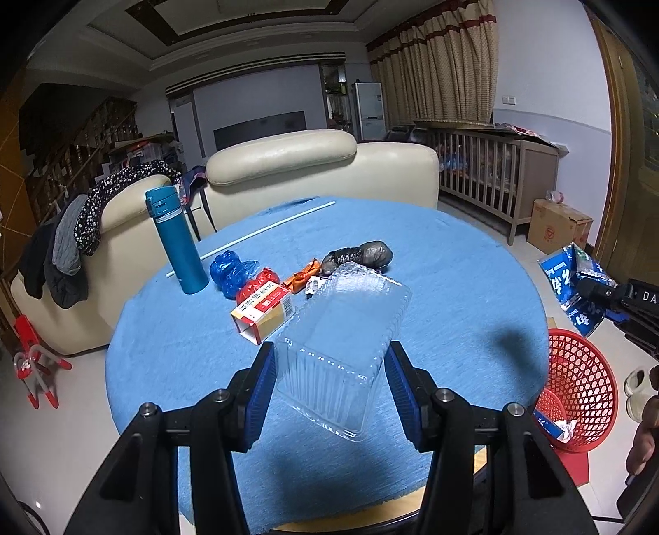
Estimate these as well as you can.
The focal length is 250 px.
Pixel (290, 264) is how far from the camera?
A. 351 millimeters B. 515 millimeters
B
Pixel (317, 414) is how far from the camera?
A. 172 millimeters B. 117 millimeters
B
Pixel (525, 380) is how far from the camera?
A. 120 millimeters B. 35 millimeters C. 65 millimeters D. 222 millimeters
D
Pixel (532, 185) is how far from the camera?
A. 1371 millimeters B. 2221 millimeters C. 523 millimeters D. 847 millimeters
A
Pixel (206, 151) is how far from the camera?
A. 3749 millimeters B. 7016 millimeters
A
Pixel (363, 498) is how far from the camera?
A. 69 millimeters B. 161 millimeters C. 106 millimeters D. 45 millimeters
B
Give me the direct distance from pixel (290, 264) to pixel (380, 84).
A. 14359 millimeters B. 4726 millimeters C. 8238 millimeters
B
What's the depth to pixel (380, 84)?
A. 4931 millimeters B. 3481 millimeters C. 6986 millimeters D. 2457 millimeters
B
